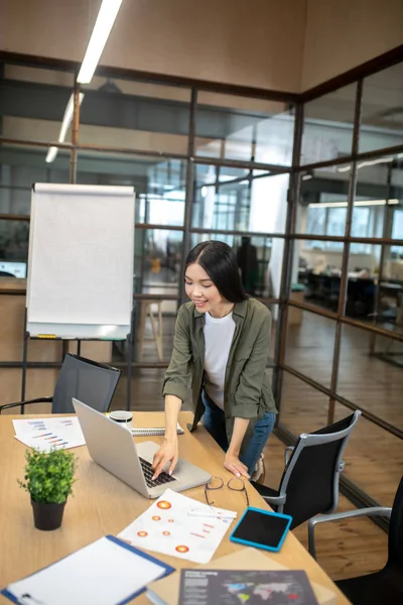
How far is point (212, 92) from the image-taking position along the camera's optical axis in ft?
13.8

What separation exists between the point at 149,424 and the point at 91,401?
0.50 metres

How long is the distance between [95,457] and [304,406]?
2.71m

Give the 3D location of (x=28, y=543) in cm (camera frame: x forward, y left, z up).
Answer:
(146, 45, -62)

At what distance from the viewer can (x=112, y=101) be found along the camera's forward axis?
397 cm

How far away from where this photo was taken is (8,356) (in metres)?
4.00

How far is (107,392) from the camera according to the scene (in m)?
2.72

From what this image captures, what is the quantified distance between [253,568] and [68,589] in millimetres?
432

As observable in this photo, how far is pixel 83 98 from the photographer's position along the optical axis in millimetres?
3926

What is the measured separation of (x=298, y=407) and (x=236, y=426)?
246cm

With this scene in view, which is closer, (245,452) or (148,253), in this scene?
(245,452)

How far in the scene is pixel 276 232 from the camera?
14.8ft

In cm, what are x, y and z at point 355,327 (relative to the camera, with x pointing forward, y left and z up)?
(360, -98, -16)

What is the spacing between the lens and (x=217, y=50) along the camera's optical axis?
4078 millimetres

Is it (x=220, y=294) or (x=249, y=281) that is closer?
(x=220, y=294)

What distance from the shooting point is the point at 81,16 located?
3.78 m

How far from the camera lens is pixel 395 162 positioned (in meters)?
3.21

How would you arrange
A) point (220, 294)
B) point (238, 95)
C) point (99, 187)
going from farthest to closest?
point (238, 95), point (99, 187), point (220, 294)

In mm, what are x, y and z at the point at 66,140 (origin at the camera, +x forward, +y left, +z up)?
(3906, 926, 1114)

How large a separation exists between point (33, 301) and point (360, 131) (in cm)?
233

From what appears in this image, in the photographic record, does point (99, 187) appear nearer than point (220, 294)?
No

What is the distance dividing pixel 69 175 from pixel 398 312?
236cm

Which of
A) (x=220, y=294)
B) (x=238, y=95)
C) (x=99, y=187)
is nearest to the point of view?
(x=220, y=294)
